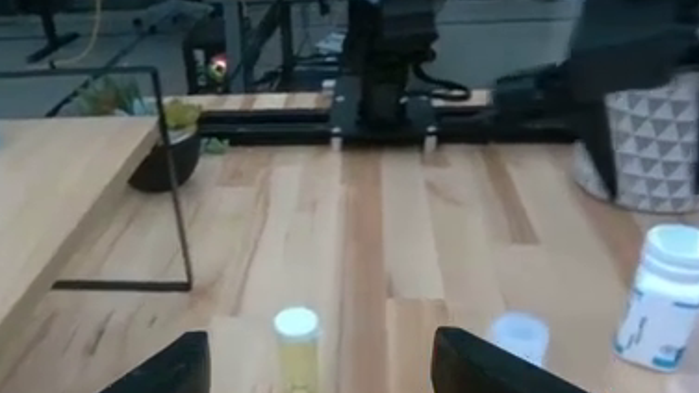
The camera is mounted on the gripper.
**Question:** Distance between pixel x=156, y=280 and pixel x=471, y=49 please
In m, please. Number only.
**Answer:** 3.657

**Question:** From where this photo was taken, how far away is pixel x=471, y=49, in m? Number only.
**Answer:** 3.901

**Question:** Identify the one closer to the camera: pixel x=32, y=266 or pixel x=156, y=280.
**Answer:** pixel x=32, y=266

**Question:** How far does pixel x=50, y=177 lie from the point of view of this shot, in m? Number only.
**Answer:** 0.322

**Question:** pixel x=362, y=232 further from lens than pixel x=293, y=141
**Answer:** no

